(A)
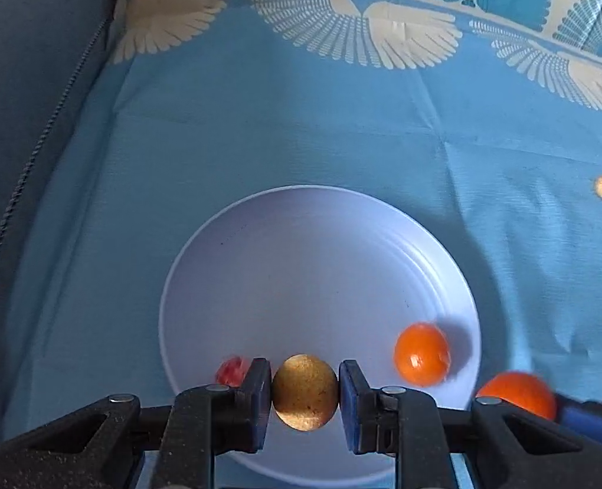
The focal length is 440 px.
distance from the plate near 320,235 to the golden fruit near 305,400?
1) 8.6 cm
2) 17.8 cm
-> 2
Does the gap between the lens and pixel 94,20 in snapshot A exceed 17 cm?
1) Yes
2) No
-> 1
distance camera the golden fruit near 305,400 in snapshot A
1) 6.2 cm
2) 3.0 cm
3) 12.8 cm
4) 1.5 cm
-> 3
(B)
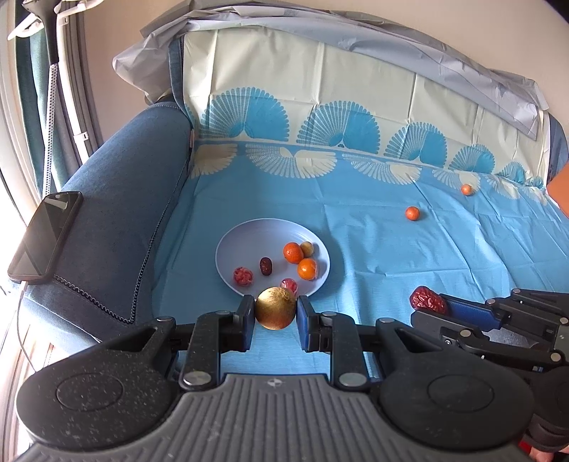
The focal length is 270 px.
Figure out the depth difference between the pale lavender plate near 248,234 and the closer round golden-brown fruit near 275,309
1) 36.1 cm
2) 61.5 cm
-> 1
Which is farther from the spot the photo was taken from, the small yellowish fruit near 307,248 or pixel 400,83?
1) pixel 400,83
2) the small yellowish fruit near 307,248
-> 1
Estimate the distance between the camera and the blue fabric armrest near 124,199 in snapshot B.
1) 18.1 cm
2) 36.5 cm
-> 2
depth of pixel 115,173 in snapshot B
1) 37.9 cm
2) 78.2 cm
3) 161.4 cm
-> 1
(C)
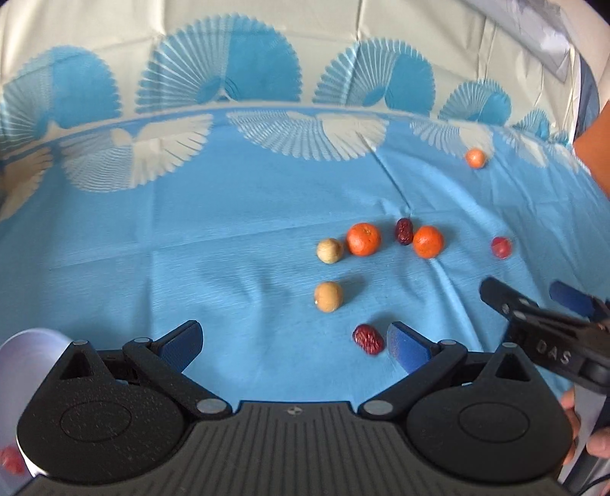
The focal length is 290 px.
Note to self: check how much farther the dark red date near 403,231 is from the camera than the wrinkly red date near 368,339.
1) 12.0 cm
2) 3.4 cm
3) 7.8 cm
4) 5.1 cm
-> 3
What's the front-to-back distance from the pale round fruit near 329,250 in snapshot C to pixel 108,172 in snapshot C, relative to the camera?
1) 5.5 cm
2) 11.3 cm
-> 1
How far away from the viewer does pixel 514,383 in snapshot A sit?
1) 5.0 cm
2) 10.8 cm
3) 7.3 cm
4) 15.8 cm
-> 4
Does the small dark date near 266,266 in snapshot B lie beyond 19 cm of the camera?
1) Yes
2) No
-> 1
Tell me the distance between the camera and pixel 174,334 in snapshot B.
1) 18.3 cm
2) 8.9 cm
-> 2
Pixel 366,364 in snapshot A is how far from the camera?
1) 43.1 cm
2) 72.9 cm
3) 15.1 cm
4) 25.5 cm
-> 4
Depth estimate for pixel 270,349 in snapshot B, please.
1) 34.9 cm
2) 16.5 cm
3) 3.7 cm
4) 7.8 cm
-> 1
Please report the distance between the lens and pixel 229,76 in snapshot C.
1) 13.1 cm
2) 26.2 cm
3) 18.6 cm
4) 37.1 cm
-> 4
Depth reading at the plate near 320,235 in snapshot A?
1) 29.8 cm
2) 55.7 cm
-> 1
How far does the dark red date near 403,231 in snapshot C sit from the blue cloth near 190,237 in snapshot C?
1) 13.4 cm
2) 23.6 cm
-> 2
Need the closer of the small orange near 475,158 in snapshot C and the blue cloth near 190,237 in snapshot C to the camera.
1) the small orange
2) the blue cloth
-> 2
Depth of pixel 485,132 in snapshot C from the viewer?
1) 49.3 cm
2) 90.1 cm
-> 1
